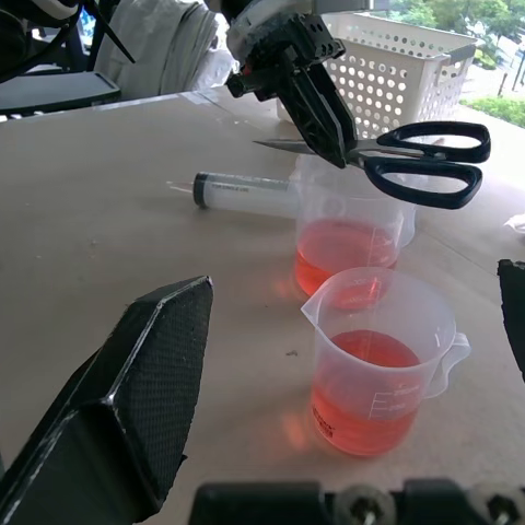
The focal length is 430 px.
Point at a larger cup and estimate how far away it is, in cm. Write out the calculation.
Pixel: (386, 352)
Opposite edges: (314, 418), (428, 285)
Size in pixels = √((428 − 314)² + (418 − 285)²) = 175 px
Real size ≈ 10.5 cm
Distance from the camera = focal length × real size ÷ size in pixels = 430 × 10.5 ÷ 175 = 25.8 cm
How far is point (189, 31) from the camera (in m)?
1.03
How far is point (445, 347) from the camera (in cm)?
22.5
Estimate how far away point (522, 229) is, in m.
0.47
